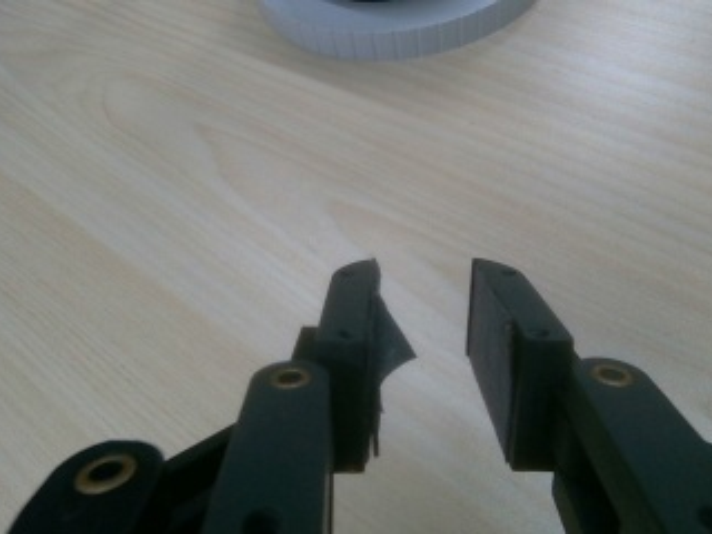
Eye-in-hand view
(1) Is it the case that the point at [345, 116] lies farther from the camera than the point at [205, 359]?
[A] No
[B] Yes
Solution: B
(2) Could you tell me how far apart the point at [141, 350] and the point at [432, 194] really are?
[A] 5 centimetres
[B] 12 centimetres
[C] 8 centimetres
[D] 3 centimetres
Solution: B
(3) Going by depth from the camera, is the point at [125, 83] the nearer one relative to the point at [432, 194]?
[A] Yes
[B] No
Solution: B
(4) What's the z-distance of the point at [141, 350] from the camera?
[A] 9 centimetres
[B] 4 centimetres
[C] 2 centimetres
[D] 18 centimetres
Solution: D
